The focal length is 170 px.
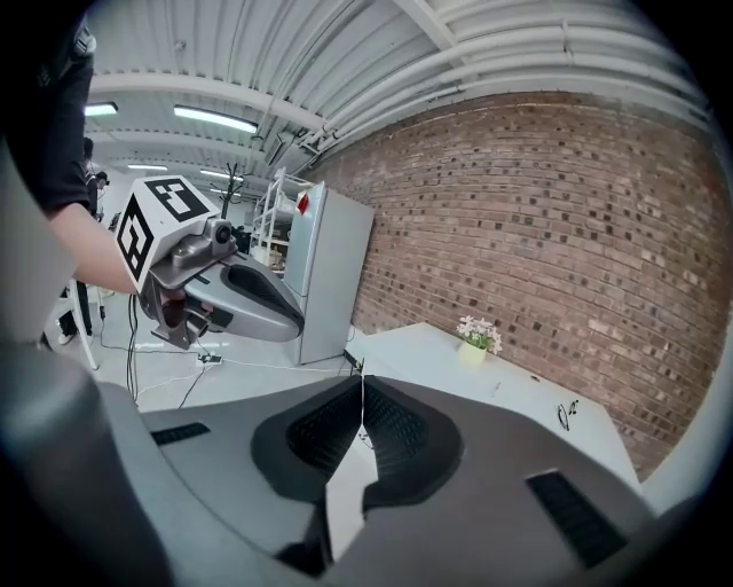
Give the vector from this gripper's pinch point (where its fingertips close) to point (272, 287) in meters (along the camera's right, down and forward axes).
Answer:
(-0.088, -0.058, 0.060)

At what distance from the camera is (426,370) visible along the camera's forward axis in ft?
2.01

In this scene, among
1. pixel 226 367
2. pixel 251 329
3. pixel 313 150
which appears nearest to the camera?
pixel 251 329

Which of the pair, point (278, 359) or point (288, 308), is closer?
point (288, 308)

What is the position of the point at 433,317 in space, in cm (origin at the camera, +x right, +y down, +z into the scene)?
(48.1, 17.2, 115.6)

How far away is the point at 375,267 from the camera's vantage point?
62.78 inches

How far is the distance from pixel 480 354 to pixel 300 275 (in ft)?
4.21

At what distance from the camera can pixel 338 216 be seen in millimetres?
1291

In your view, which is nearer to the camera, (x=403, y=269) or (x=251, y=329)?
(x=251, y=329)

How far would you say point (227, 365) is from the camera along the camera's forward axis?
1206 mm

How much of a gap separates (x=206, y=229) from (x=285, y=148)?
3529mm

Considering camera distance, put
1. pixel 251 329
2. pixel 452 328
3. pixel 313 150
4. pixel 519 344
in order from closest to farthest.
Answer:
pixel 251 329, pixel 519 344, pixel 452 328, pixel 313 150

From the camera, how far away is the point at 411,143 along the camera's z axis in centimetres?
126.6

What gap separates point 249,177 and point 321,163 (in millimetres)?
3394

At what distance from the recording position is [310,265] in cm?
127.7

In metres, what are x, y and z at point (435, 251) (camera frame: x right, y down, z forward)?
(0.499, -0.283, 1.149)

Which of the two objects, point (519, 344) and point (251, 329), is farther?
point (519, 344)

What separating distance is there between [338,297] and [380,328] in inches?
18.39

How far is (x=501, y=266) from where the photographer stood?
83.6cm

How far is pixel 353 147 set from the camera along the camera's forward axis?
192.6 cm

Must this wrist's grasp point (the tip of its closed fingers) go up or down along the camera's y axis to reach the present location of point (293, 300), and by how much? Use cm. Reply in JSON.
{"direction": "up", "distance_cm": 4.4}

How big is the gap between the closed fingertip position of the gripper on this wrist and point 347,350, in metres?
1.80

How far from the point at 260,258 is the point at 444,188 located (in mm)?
2748

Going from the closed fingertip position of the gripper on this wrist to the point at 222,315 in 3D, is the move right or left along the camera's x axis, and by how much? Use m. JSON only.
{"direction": "left", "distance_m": 0.106}

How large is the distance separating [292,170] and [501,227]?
4.05 metres

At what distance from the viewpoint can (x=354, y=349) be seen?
1.73 meters

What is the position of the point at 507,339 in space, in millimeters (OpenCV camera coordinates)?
(802, 266, 794)
